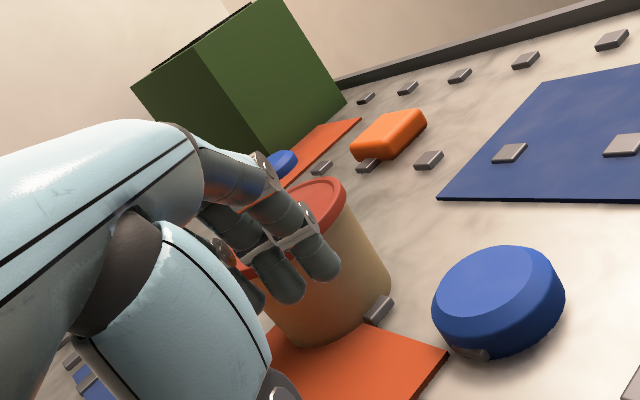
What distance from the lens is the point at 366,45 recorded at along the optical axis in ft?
6.873

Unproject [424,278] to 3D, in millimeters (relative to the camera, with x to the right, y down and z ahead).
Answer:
(76, 57, 424)

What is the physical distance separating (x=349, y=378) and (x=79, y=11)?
1.081 m

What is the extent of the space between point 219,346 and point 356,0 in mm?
2101

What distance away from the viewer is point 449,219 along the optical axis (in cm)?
47.2

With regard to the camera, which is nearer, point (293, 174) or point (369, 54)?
point (293, 174)

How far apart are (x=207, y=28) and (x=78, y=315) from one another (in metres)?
1.315

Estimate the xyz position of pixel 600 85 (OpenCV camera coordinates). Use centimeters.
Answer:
(24.1, -9.8, 50.1)

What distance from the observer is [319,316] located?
40.4 centimetres

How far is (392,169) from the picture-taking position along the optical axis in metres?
0.627

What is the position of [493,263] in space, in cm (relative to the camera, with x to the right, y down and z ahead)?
(10.3, 3.8, 34.7)

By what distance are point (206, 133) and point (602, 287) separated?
813mm

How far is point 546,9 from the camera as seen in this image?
2.600 m

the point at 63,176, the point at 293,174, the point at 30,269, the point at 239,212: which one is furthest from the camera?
the point at 293,174

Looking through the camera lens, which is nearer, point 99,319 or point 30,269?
point 30,269

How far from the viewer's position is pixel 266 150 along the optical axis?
2.949 feet

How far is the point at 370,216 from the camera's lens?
562 millimetres

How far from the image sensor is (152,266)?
10.5 centimetres

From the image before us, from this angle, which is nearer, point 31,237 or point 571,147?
point 31,237

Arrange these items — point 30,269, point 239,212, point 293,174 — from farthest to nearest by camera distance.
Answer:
point 293,174, point 239,212, point 30,269

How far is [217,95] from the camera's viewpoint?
0.890 m

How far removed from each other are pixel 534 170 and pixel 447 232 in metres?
0.081

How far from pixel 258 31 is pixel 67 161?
0.828 meters
